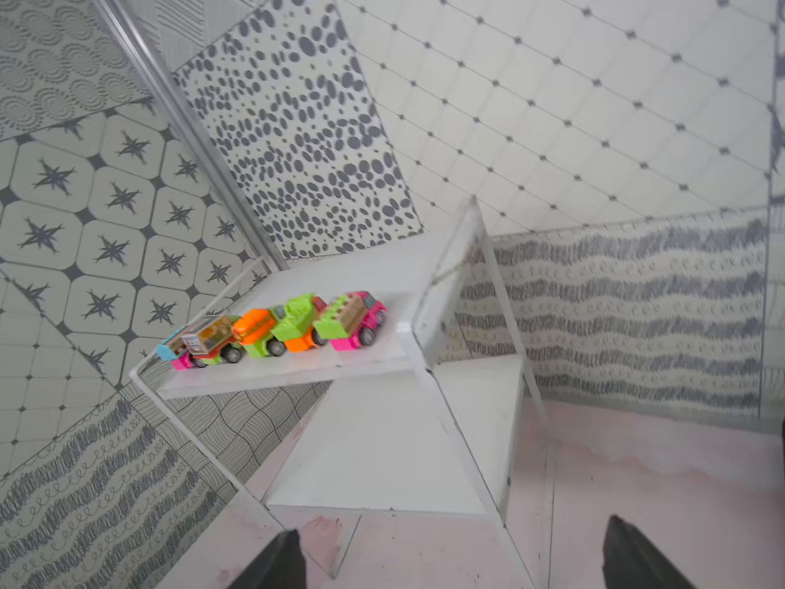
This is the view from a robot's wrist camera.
**Where does the white two-tier rack at (390,453) sit laterally compared with the fingertips?**
Relative to the jaws, the side-to-side position of the white two-tier rack at (390,453) is 7.0 centimetres left.

**Given the gripper's current pointing direction, how far ahead of the fingertips is the white two-tier rack at (390,453)?**
To be level with the white two-tier rack at (390,453), the gripper must still advance 27.8 centimetres.

